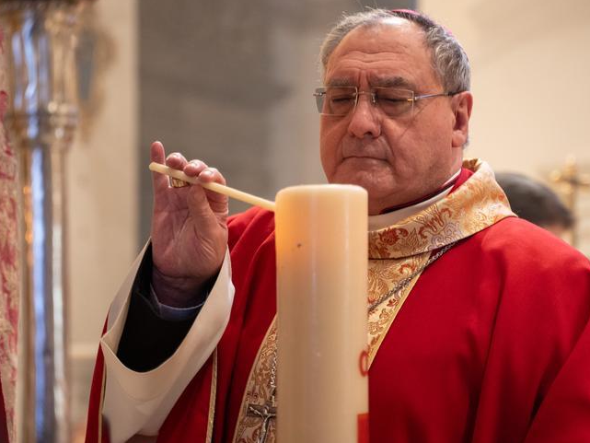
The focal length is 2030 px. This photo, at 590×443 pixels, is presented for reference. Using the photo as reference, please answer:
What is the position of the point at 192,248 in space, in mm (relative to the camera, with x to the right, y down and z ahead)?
(-219, 57, 4375)

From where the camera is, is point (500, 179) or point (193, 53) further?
point (193, 53)

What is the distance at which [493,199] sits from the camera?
17.2ft

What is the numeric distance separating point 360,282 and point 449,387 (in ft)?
5.44

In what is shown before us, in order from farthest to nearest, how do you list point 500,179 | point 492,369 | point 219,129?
point 219,129, point 500,179, point 492,369

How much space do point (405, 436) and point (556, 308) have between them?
0.44 metres

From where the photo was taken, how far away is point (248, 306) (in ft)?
16.9

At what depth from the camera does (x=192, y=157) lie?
14.9m

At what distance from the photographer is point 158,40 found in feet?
49.8

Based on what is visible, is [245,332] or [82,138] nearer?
[245,332]

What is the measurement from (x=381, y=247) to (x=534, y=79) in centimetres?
1143

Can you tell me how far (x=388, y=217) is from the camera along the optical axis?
515 centimetres

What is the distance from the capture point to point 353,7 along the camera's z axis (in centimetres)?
1524

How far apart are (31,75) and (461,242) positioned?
3.17 metres

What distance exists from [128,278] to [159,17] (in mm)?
10786

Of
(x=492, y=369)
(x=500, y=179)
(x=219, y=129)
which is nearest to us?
(x=492, y=369)

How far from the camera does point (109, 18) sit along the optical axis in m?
15.2

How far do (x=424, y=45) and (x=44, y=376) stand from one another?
335 cm

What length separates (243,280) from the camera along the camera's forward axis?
17.2 feet

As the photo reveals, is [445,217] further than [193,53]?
No

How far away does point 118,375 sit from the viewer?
4334 mm

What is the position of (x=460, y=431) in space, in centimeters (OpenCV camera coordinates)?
(36, 45, 437)

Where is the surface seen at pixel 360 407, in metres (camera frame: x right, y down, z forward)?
(0.09, 0.26, 2.83)
